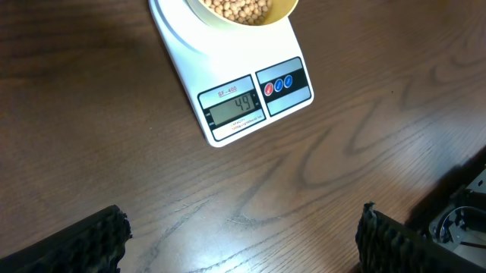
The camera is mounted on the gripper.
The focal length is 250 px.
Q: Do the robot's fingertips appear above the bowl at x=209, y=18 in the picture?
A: No.
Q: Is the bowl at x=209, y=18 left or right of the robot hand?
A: My answer: left.
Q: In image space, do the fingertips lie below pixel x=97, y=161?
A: Yes.
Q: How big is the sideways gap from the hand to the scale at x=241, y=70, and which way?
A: 4 mm to the left, approximately.
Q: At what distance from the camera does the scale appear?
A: 274 mm or so.
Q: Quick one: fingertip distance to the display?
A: 192 mm.
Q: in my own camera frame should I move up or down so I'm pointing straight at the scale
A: Camera frame says up.
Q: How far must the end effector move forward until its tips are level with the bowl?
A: Around 172 mm to go.
